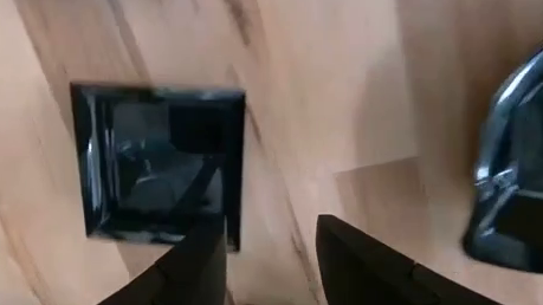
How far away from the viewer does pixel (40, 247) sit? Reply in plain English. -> Looks like 17.3 cm.
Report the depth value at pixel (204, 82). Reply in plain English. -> Depth: 14.4 cm.
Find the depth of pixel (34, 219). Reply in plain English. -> It's 16.8 cm away.
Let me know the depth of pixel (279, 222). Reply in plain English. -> Estimated at 16.0 cm.
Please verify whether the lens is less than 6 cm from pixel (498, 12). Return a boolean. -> false
